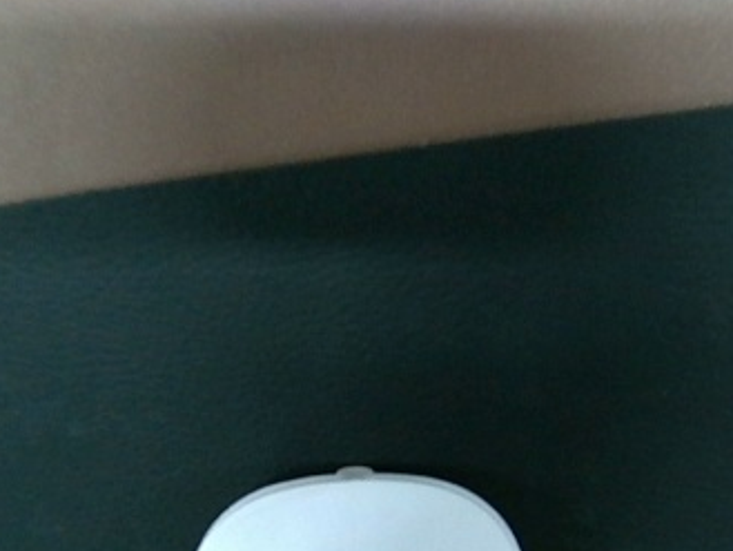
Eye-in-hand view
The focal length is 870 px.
Input: Quick one: depth of the spot at pixel (248,279)? Give it in mm. Digits only.
Output: 133
Input: How far is the spot at pixel (482,326) from me, looking through this camera? Give it in mm. Digits only.
Output: 132
Input: What is the depth value of the spot at pixel (12,235)? Give it in mm. Digits only.
Output: 134
